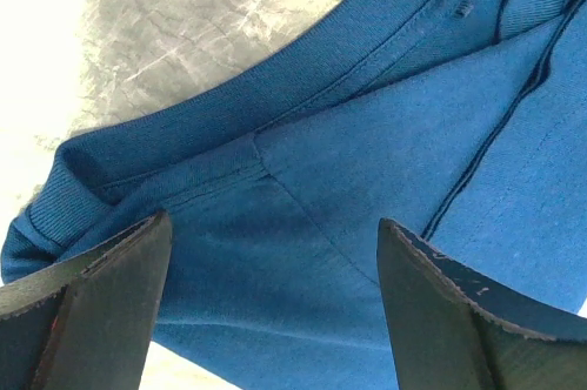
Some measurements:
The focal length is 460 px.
### Verify: TCP axis passes within 3.9 cm of the blue cloth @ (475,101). (Y/N)
N

### Along the gripper's forward direction, how far do the fingertips have left to the blue cloth, in cm?
3.7

